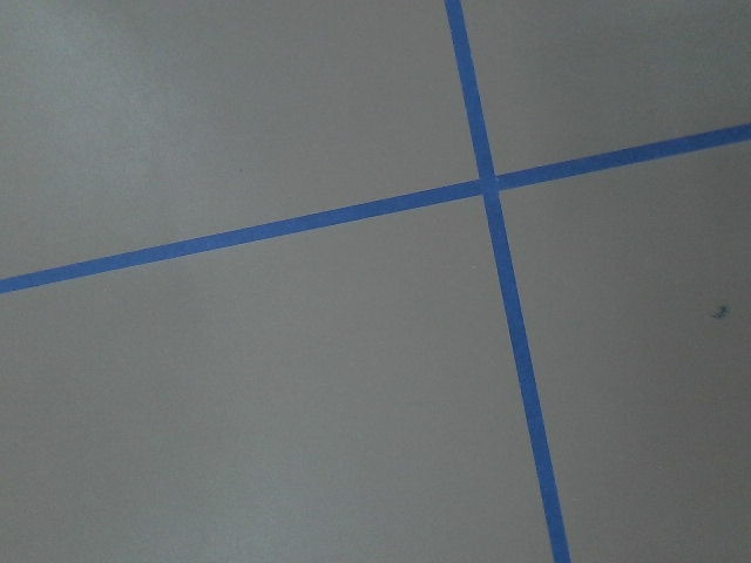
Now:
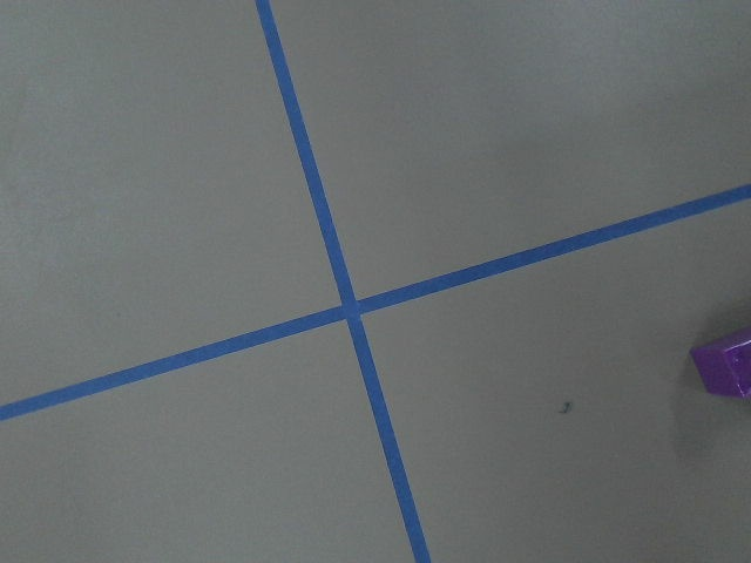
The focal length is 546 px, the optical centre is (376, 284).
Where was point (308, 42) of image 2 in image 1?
out of view
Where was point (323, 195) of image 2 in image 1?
[469, 56]
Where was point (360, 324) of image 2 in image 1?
[498, 200]
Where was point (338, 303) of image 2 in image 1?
[475, 177]
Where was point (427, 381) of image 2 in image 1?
[566, 269]
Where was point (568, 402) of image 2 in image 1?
[723, 307]
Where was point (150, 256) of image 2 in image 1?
[277, 110]
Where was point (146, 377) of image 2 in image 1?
[264, 237]
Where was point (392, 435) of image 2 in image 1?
[521, 322]
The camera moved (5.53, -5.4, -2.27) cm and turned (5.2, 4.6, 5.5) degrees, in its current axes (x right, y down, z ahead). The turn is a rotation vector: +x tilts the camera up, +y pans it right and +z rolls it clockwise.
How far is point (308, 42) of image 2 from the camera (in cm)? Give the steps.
In image 1: out of view, so can't triangulate
Estimated depth ≈ 39.9 cm
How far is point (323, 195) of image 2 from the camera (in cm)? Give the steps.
In image 1: (469, 56)
Lens distortion: small
With the camera's turn undone = (469, 56) rotated by (-5.2, -4.6, -5.5) degrees = (403, 108)
Disparity in y = 108 - 195 = -87 px
Pixels from centre = 108 - 284 = -176 px
Depth = (focal length · move down - pixels from centre · move ahead) / disparity = (546 · (-5.4) - (-176) · (-2.27)) / (-87) = (-2948.4 - 399.52) / (-87) = -3347.92 / (-87) = 38.5 cm
